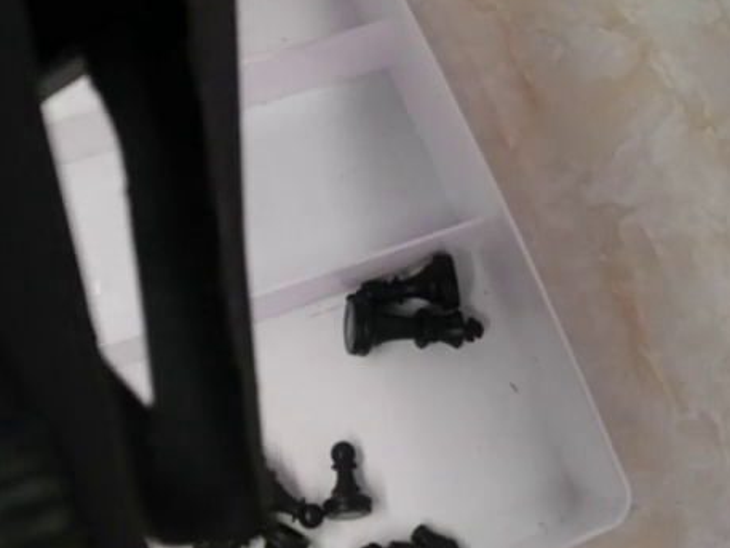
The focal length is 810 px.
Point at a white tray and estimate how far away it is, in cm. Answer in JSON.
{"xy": [483, 441], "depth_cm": 26.2}
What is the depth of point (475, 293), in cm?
27.8
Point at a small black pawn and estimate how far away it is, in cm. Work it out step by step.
Pixel: (347, 504)
Endpoints: (348, 443), (348, 518)
Size in the image = 518 - 443 = 75 px
Real size: about 2.4 cm
Distance = focal length * real size / size in the image = 810 * 2.4 / 75 = 25.9 cm
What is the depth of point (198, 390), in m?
0.094
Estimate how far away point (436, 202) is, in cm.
29.1
